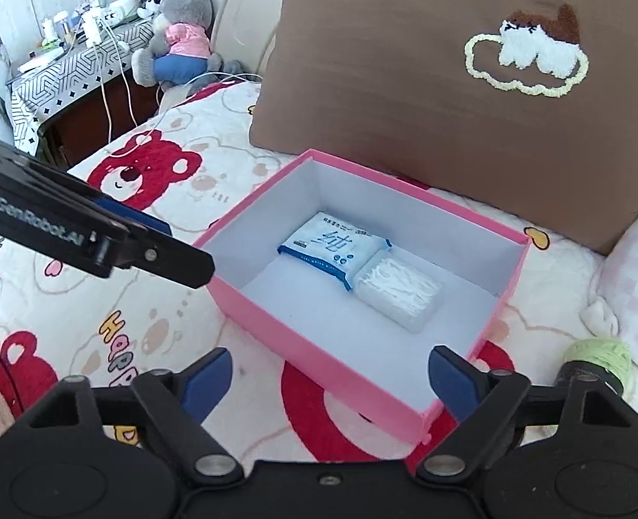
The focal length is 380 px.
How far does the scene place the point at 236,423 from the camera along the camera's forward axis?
0.364 m

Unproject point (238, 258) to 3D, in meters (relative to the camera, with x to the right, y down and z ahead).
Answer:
(-0.096, -0.001, 0.454)

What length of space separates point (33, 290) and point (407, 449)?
59.0 cm

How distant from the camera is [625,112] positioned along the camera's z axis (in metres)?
0.295

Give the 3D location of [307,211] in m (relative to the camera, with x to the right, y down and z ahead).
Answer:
(-0.016, -0.064, 0.522)

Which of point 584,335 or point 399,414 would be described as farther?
point 584,335

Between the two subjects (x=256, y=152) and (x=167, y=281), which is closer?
(x=167, y=281)

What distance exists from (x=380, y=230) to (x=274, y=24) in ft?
2.159

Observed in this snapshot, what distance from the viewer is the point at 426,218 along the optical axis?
0.412 metres

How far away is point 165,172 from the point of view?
65.0cm

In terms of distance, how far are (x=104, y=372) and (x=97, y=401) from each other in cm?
40.8

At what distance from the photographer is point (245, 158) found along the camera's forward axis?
0.654 m

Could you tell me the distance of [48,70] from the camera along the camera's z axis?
86.5cm

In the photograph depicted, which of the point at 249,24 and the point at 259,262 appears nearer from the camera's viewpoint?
the point at 259,262

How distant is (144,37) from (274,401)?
1217 mm

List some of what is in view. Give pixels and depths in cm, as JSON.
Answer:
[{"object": "yarn", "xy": [603, 354], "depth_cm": 27.9}]

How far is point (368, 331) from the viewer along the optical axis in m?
0.416

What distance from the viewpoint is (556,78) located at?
1.082ft
